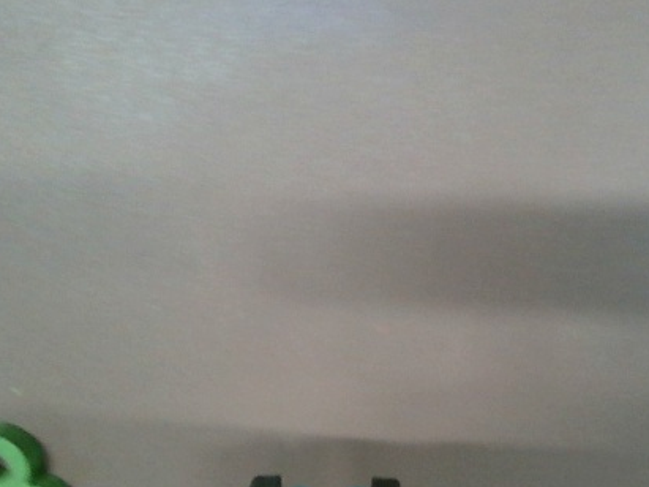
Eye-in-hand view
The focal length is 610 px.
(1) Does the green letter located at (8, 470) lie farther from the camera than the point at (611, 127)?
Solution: Yep.
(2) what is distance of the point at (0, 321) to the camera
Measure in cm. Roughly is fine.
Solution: 20 centimetres.
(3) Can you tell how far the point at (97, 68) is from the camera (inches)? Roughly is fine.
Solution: 7 inches.
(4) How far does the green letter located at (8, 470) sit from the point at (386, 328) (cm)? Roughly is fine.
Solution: 14 centimetres.
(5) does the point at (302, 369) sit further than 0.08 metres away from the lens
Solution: Yep.
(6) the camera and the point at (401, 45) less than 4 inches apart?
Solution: Nope.
